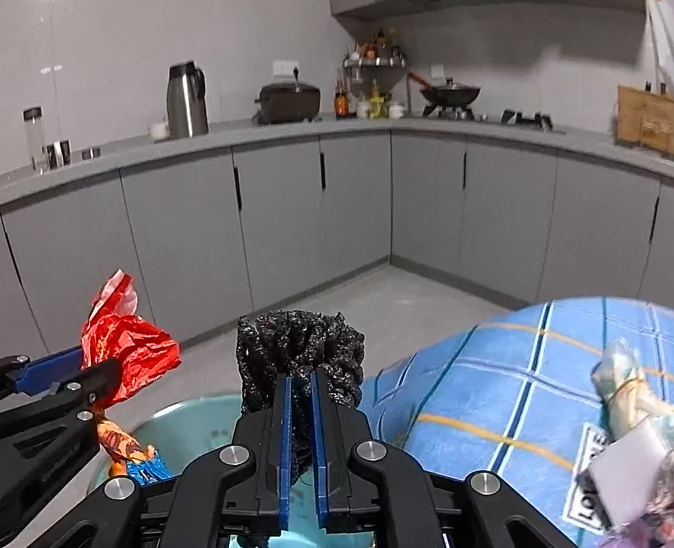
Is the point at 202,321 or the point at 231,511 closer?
the point at 231,511

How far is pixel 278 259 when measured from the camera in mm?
1449

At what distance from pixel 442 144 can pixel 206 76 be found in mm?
1139

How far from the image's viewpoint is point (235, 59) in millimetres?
1589

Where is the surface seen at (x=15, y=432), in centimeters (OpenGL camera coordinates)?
(-12.4, -6.2, -9.4)

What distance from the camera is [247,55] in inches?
63.98

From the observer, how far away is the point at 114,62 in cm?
119.4

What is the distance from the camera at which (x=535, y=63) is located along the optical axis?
4.836 feet

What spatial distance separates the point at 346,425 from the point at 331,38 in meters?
2.351

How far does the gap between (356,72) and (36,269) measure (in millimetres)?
1983

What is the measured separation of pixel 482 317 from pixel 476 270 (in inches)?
8.64

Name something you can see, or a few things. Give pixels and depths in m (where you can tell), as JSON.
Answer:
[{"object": "blue checked cloth", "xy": [508, 376], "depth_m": 0.291}, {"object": "pale twisted bag", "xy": [629, 394]}]

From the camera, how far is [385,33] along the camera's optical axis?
1.936 m

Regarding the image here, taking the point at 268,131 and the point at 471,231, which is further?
the point at 471,231

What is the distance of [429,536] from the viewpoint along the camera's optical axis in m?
0.052

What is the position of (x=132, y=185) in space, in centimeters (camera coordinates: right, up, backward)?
(-60.1, 27.1, -95.9)

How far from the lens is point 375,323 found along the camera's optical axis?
1495mm

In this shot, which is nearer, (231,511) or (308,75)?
(231,511)
